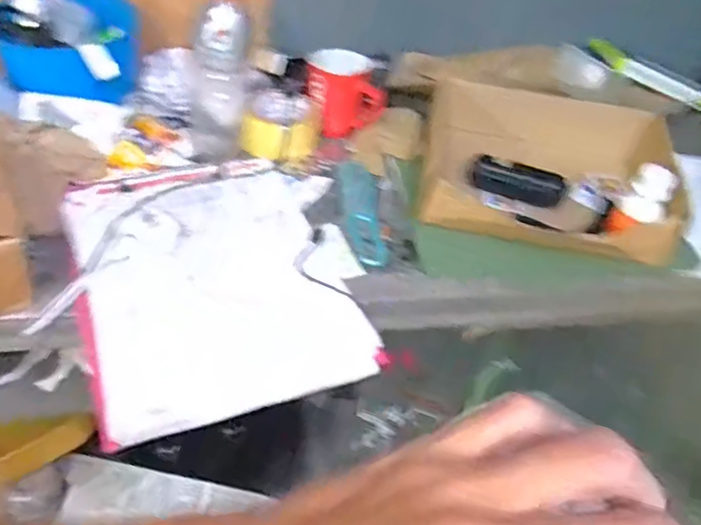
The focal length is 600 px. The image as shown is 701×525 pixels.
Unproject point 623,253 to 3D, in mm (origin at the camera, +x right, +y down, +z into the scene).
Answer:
(277, -9, 610)

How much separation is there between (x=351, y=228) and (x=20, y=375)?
459 millimetres

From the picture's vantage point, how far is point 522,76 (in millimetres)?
891

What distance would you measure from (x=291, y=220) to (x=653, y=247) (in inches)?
14.77

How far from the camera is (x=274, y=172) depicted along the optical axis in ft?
2.299

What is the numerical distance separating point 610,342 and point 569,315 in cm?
38.8

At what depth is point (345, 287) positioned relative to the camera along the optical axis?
58.2cm

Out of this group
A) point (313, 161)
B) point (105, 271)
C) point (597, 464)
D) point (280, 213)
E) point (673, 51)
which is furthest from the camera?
point (673, 51)

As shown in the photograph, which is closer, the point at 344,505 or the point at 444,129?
the point at 344,505

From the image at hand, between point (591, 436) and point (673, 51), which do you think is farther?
point (673, 51)

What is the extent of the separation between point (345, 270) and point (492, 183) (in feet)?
0.749

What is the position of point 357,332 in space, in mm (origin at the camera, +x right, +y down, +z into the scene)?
(6, 63, 534)

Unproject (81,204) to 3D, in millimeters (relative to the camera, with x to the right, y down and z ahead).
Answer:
(-279, -61, 623)

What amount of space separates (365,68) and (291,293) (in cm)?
36.1

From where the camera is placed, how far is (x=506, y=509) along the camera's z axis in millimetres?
162

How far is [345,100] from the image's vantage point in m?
0.775

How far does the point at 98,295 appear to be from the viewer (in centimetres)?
53.3

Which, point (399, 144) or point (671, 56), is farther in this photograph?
point (671, 56)

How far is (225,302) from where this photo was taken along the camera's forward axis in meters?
0.554

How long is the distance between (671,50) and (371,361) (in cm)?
85.3

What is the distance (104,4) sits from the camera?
2.562ft

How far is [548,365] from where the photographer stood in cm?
102.5

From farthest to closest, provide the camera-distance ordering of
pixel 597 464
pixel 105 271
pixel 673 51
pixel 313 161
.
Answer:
1. pixel 673 51
2. pixel 313 161
3. pixel 105 271
4. pixel 597 464
